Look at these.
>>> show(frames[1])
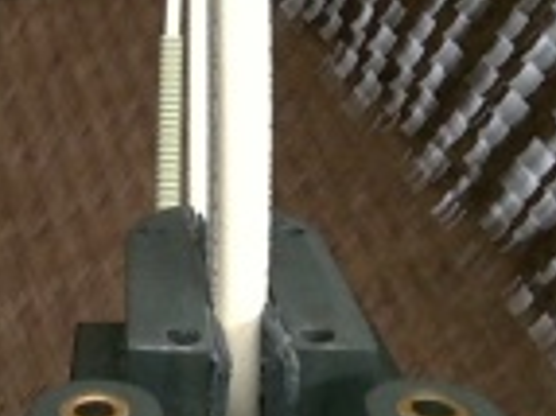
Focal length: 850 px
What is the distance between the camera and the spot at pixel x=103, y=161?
About 293 millimeters.
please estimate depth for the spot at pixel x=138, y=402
About 72 millimeters.
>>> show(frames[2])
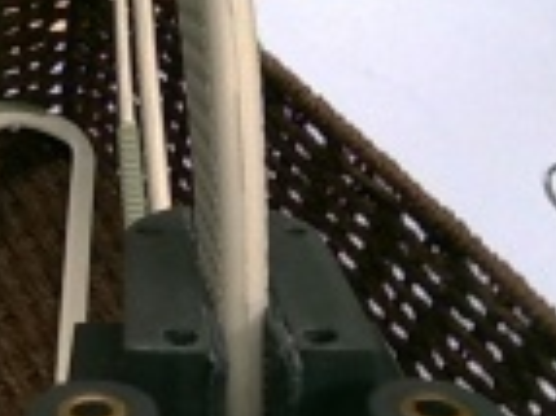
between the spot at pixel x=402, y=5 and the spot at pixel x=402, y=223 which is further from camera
The spot at pixel x=402, y=5.
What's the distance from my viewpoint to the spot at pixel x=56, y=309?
About 329 millimeters.
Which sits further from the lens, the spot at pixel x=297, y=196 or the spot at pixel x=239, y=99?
The spot at pixel x=297, y=196.
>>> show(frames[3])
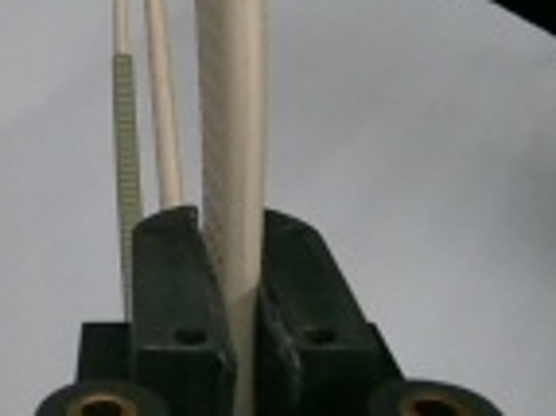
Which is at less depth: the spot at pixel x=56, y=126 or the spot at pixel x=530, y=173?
The spot at pixel x=56, y=126.
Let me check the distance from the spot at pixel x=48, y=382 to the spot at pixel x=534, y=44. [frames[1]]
About 170 millimeters.
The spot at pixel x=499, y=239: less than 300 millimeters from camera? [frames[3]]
No.
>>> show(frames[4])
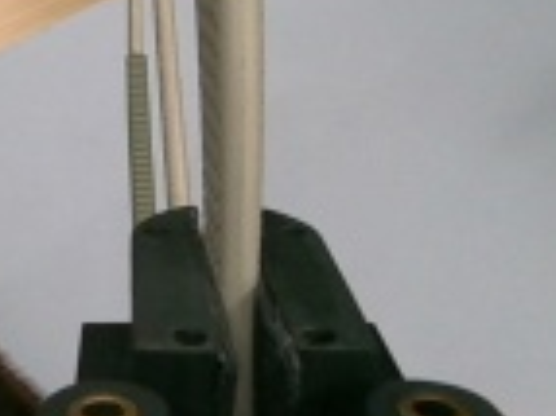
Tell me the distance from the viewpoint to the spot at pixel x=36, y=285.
About 388 millimeters.
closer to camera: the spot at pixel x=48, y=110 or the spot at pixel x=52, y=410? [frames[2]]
The spot at pixel x=52, y=410.
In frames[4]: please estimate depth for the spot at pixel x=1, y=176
About 428 millimeters.
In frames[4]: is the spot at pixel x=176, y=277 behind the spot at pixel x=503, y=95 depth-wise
No.
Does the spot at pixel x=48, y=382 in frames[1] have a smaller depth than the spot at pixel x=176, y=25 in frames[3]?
Yes.
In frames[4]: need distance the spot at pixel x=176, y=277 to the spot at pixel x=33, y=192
About 356 millimeters.
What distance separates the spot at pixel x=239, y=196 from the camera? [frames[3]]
About 88 millimeters.
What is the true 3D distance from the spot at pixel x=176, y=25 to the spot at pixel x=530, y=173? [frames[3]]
About 187 millimeters.
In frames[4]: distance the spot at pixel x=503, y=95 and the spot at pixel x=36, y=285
About 338 millimeters.
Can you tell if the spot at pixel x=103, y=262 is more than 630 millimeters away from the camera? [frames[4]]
No.
